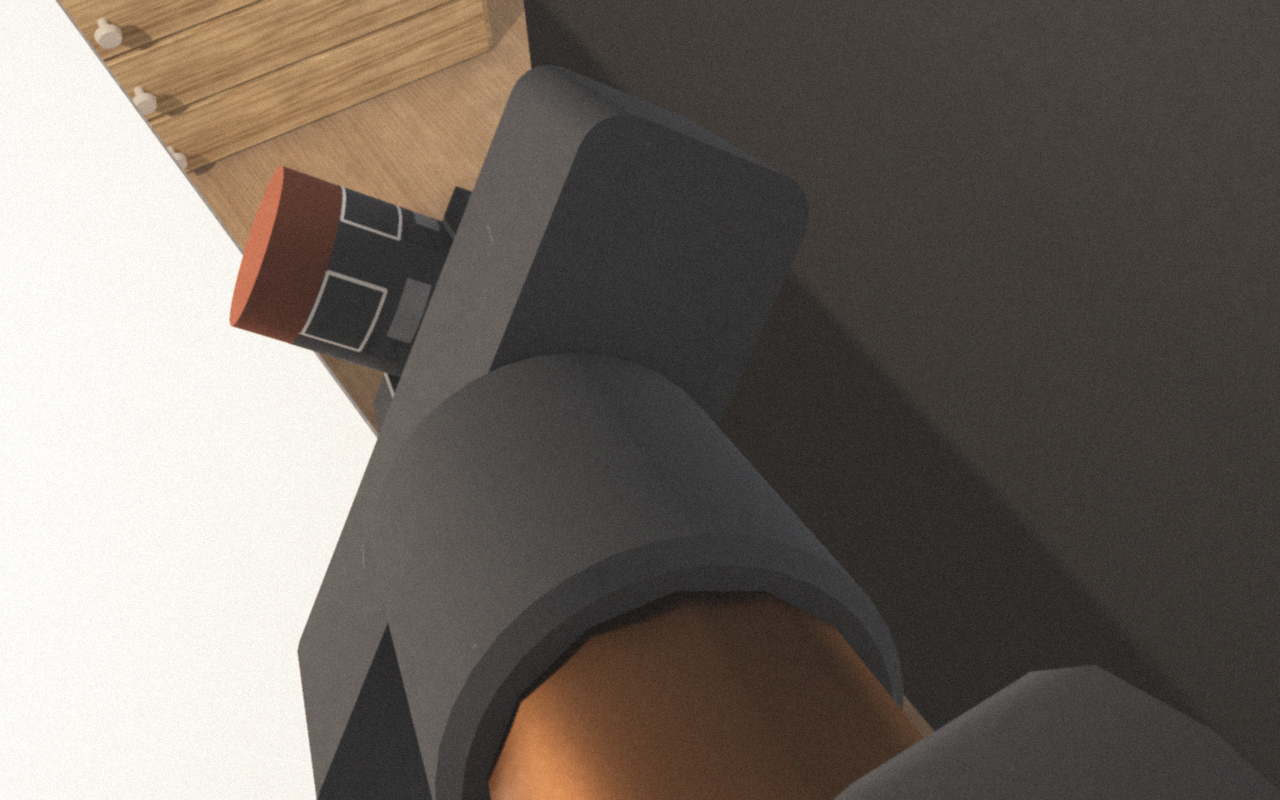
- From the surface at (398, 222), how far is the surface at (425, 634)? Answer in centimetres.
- ~17.7 centimetres
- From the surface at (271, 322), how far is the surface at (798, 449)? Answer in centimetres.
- ~99.1 centimetres
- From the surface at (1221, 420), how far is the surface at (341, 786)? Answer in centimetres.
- ~59.3 centimetres
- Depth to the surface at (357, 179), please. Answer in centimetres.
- ~174.2 centimetres
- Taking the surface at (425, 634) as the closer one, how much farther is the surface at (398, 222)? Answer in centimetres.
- ~15.6 centimetres
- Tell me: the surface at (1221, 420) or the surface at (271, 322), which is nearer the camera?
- The surface at (271, 322)
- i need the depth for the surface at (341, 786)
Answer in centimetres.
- ~26.6 centimetres
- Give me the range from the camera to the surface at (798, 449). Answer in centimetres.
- ~130.5 centimetres
